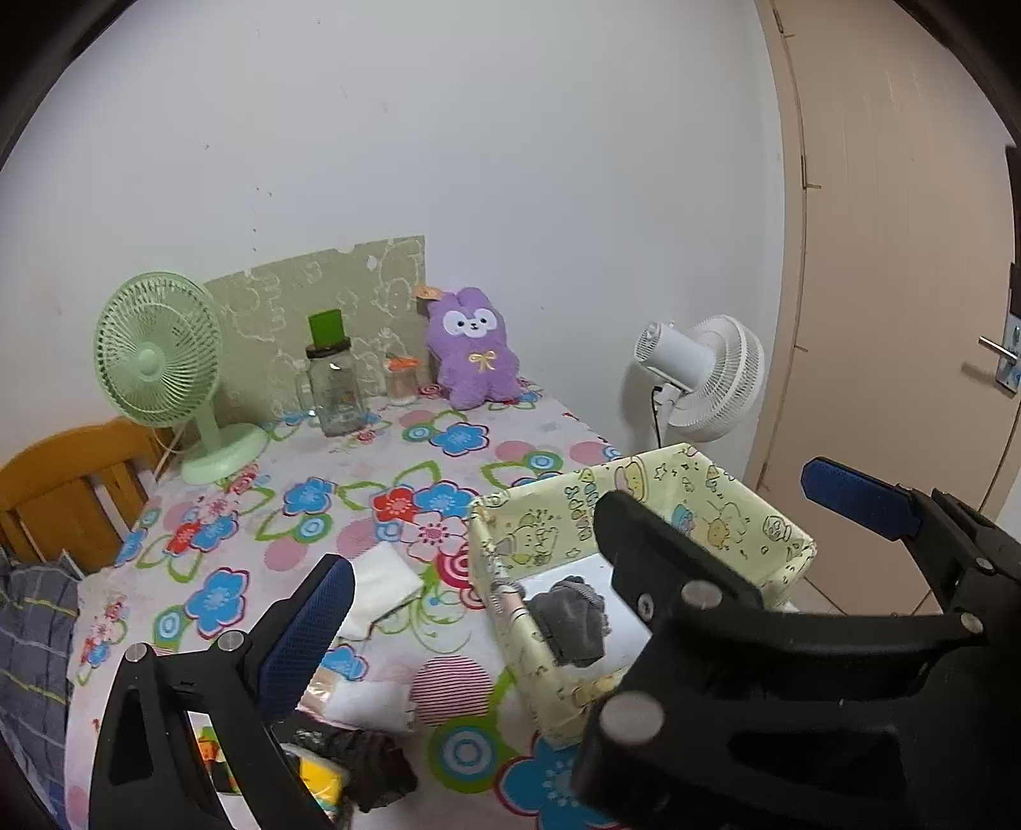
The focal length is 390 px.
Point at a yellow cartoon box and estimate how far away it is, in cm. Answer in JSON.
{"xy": [543, 530], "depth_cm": 28.7}
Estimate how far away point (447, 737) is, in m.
0.20
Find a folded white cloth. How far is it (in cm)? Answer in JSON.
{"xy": [383, 579], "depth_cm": 29.3}
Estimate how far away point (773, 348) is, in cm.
104.9
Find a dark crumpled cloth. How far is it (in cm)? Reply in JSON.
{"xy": [369, 766], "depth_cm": 14.4}
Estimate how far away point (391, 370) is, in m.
0.60
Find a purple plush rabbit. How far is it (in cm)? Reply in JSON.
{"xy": [475, 350], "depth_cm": 60.9}
